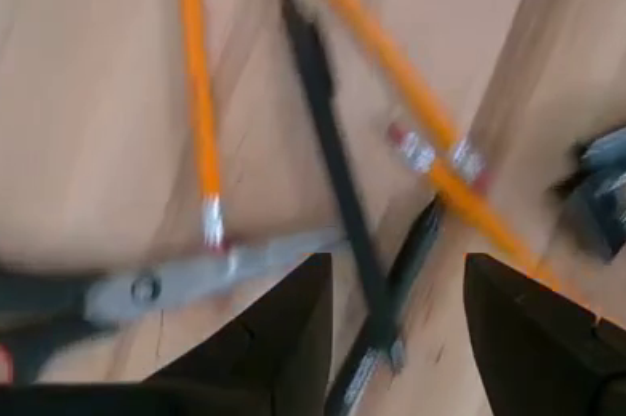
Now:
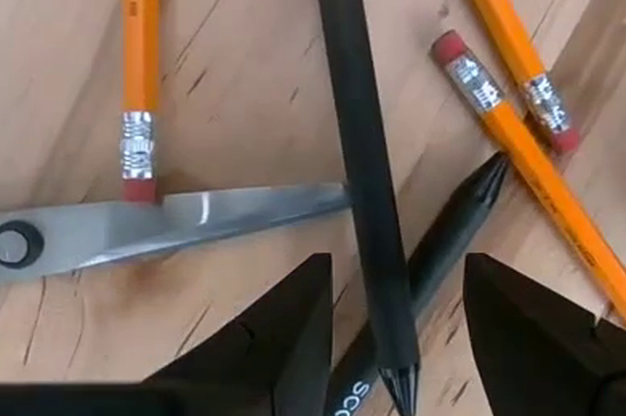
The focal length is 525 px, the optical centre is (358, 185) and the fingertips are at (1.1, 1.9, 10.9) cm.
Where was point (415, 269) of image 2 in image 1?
[393, 276]
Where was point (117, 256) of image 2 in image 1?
[206, 289]
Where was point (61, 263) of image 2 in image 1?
[172, 298]
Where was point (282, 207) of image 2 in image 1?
[303, 245]
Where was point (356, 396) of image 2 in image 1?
[365, 366]
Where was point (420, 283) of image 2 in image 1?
[396, 285]
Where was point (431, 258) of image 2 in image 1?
[403, 267]
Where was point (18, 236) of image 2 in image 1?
[146, 284]
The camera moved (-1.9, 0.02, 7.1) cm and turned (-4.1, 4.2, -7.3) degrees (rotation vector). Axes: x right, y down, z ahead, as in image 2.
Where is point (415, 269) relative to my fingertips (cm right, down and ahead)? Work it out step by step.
In image 1: (393, 276)
Lens distortion: small
Corrected for the turn = (393, 276) rotated by (4.1, -4.2, 7.3) degrees = (345, 239)
Parallax in x = 345 − 415 = -70 px
Pixels from centre = 345 − 358 = -13 px
Depth = (focal length × move right − pixels from centre × move ahead) ÷ parallax = (525 × (-1.9) − (-13) × 7.1) ÷ (-70) = (-997.5 − (-92.3)) ÷ (-70) = -905.2 ÷ (-70) = 12.9 cm
Right of the camera = (x − centre x) × depth ÷ focal length = (415 − 358) × 12.9 ÷ 525 = 1.4 cm
Down from the camera = (y − centre y) × depth ÷ focal length = (269 − 185) × 12.9 ÷ 525 = 2.1 cm
From the fingertips = (right, down, depth) − fingertips = (1.4, 2.1, 12.9) − (1.1, 1.9, 10.9) = (0.3, 0.2, 2.0) cm
Between the fingers? no
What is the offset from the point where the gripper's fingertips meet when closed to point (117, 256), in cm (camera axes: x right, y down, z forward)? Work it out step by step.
In image 1: (206, 289)
Lens distortion: small
Corrected for the turn = (206, 289) rotated by (4.1, -4.2, 7.3) degrees = (155, 230)
Parallax in x = 155 − 117 = 38 px
Pixels from centre = 155 − 358 = -203 px
Depth = (focal length × move right − pixels from centre × move ahead) ÷ parallax = (525 × (-1.9) − (-203) × 7.1) ÷ 38 = (-997.5 − (-1441.3)) ÷ 38 = 443.8 ÷ 38 = 11.7 cm
Right of the camera = (x − centre x) × depth ÷ focal length = (117 − 358) × 11.7 ÷ 525 = -5.4 cm
Down from the camera = (y − centre y) × depth ÷ focal length = (256 − 185) × 11.7 ÷ 525 = 1.6 cm
From the fingertips = (right, down, depth) − fingertips = (-5.4, 1.6, 11.7) − (1.1, 1.9, 10.9) = (-6.5, -0.3, 0.8) cm
Between the fingers? no
